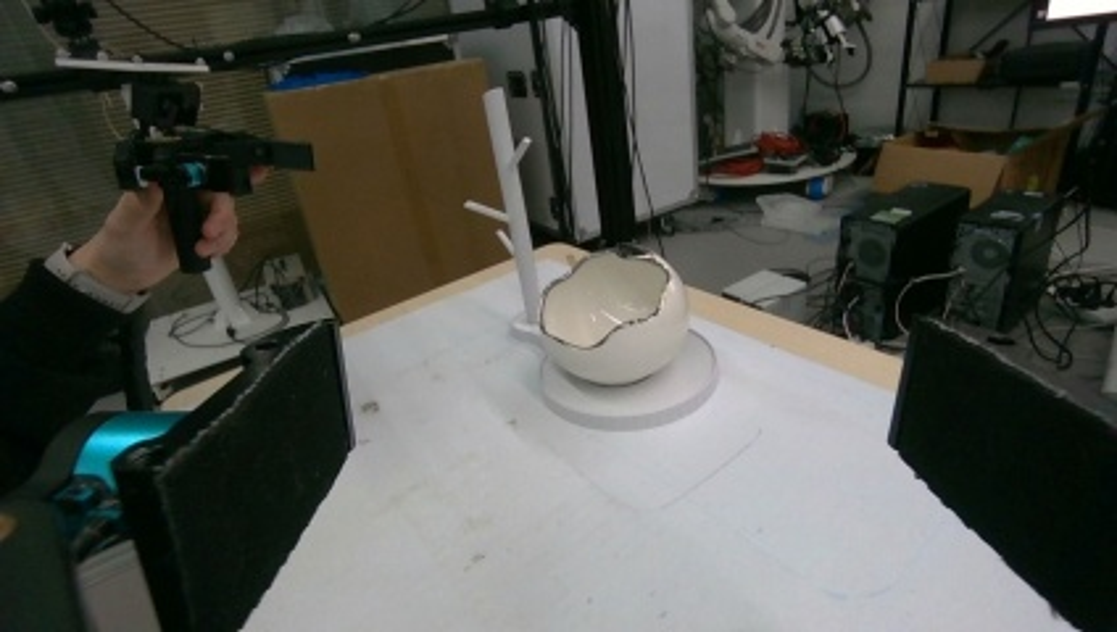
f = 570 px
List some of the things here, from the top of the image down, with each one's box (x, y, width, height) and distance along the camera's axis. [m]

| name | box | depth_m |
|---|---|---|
| black metal shelf | [0, 0, 638, 245] | 1.452 |
| large cardboard box | [266, 61, 242, 260] | 1.991 |
| large cardboard box | [875, 113, 224, 95] | 2.069 |
| black computer tower | [835, 182, 134, 160] | 1.526 |
| black computer tower | [948, 192, 114, 140] | 1.448 |
| white ceramic bowl | [540, 245, 150, 139] | 0.553 |

